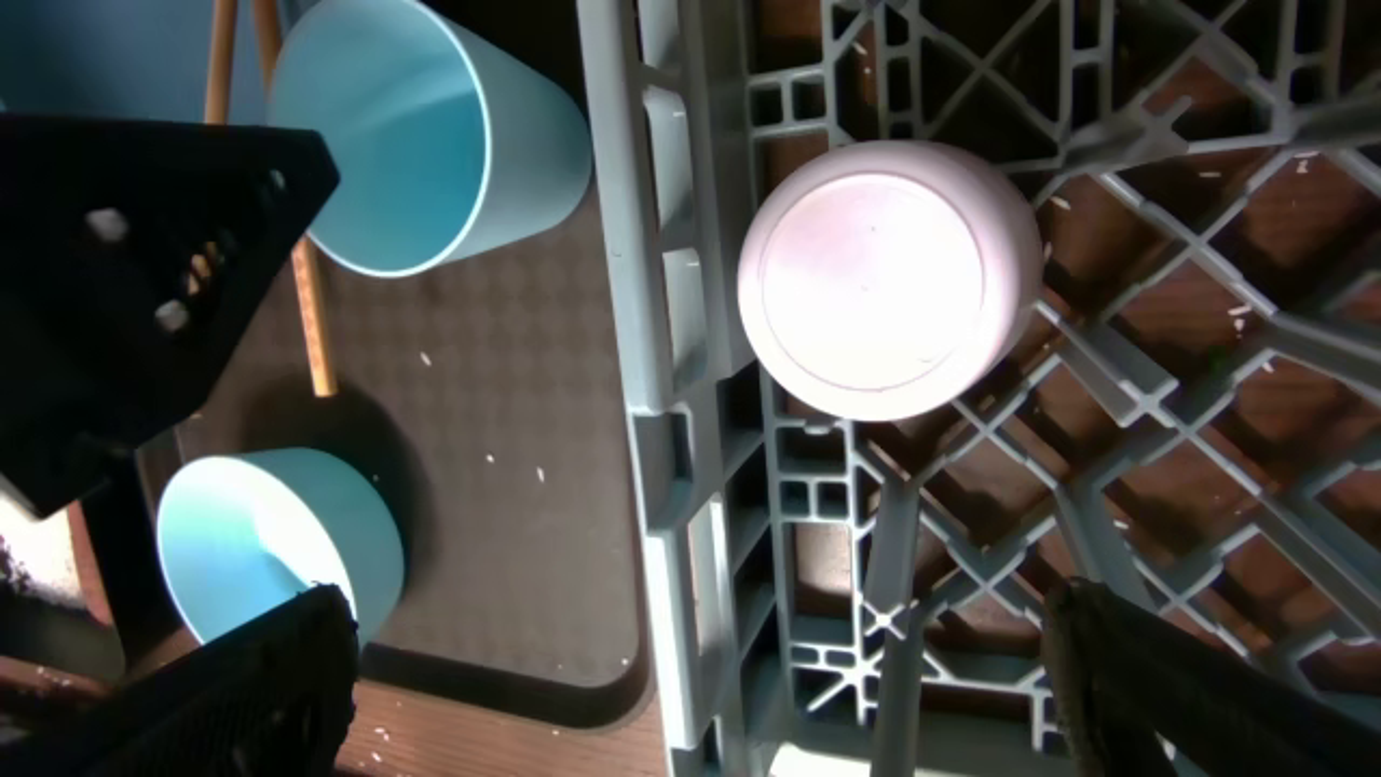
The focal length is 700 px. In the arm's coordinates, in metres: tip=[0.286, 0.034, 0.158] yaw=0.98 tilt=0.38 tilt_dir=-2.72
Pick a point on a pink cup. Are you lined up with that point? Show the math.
Pink cup: pixel (885, 275)
Spot straight below the gripper: (838, 383)
Gap right in the picture ≈ 0.020 m
Gap up in the picture ≈ 0.046 m
Picture right, in the arm's axes = (cos(yaw), sin(yaw)) = (cos(0.98), sin(0.98)) = (0.557, 0.830)
Picture up, in the arm's axes = (-sin(yaw), cos(yaw)) = (-0.830, 0.557)
Move = gap right × picture right + gap up × picture up = 0.020 × (0.557, 0.830) + 0.046 × (-0.830, 0.557) = (-0.027, 0.042) m
Target = tip + move = (0.286, 0.034) + (-0.027, 0.042) = (0.259, 0.076) m
Length of the move = √((-0.027)² + 0.042²) = 0.050 m
Lined up (within 0.02 m)? 0.050 ≥ 0.02, so no
